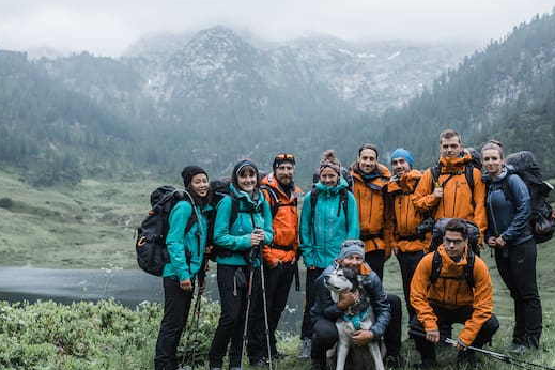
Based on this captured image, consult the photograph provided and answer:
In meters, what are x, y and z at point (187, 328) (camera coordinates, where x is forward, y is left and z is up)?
(8.51, 1.52, -2.44)

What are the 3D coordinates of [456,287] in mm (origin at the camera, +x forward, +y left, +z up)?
(6625, -2369, -1357)

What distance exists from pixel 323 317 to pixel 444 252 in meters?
1.81

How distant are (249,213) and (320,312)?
169 cm

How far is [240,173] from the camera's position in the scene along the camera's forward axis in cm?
709

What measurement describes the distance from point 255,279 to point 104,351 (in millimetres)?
3072

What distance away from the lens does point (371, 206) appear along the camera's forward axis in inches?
311

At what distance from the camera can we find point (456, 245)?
20.5 ft

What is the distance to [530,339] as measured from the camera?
7.37 meters

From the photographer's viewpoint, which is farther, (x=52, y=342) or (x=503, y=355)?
(x=52, y=342)

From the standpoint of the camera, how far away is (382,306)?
659cm

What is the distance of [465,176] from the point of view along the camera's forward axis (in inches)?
287

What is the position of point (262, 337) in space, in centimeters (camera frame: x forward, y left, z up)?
(778, 23, -237)

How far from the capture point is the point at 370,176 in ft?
26.0

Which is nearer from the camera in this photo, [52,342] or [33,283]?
[52,342]

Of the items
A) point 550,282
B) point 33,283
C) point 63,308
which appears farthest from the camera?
point 33,283

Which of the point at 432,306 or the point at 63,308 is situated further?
the point at 63,308

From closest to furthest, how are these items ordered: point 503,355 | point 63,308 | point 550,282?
point 503,355
point 63,308
point 550,282

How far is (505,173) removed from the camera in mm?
7223

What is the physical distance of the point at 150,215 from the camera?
7.10m

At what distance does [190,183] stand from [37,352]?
3.38 meters

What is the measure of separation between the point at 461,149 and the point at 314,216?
2346 millimetres

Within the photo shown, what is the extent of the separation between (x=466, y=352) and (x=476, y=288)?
0.91m
